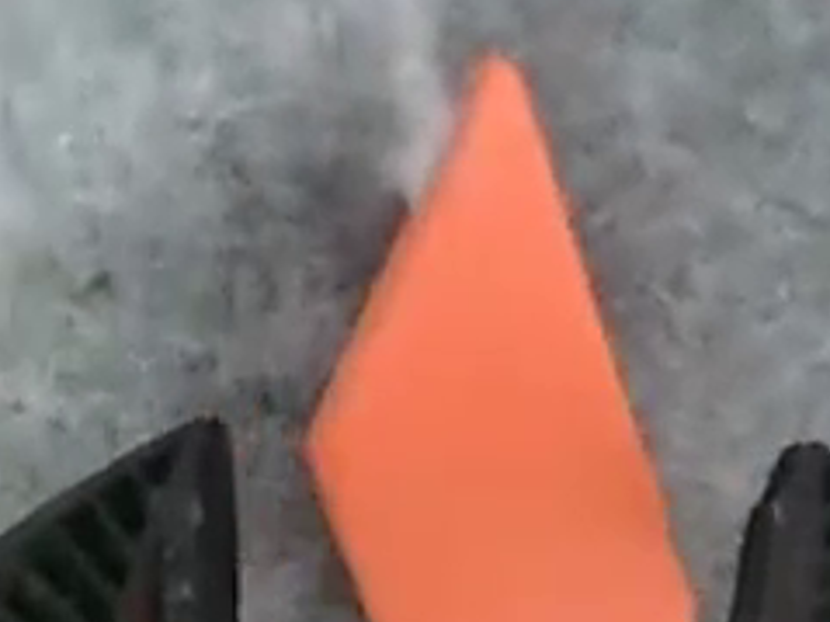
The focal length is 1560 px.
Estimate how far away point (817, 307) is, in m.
0.138
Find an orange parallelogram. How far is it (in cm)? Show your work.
Location: (480, 463)
Opposite edges: (350, 561), (650, 463)
Span in pixels = √((650 - 350)² + (561 - 463)²) = 316 px
Actual span ≈ 2.5 cm
Depth = focal length × actual span / span in pixels = 1560 × 2.5 / 316 = 12.3 cm
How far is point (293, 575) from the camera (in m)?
0.134
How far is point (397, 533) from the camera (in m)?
0.123
